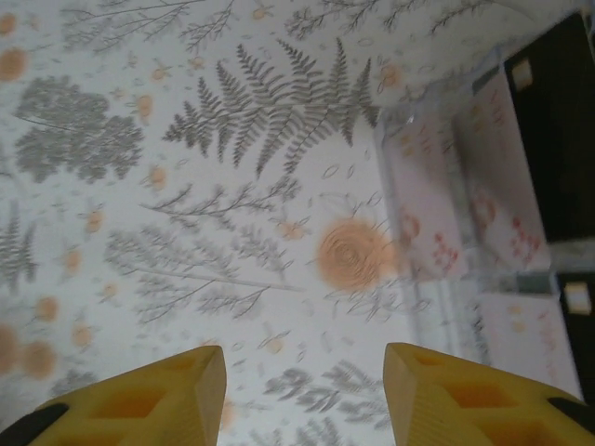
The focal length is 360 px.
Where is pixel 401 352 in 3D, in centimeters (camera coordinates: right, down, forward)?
(2.3, 3.0, 8.3)

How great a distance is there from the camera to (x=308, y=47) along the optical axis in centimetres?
25.4

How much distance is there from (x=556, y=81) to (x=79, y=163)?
31.2 cm

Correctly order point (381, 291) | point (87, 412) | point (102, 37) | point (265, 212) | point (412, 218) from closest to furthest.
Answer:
point (87, 412) → point (412, 218) → point (381, 291) → point (265, 212) → point (102, 37)

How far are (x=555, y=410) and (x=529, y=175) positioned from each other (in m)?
0.114

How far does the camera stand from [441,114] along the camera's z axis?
8.65 inches

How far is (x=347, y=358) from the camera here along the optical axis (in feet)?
0.754

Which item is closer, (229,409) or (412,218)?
(412,218)

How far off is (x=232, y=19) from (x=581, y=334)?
28.3 cm

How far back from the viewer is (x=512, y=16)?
227mm

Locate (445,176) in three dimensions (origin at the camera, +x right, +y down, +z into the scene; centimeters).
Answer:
(7.2, -2.3, 17.9)

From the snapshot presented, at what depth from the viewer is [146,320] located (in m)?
0.262

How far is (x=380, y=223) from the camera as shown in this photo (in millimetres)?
233

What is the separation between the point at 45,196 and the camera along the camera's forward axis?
0.290 metres

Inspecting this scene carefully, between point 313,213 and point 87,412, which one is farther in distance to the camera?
point 313,213

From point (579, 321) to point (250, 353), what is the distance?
18.3 centimetres

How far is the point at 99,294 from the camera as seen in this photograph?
272mm
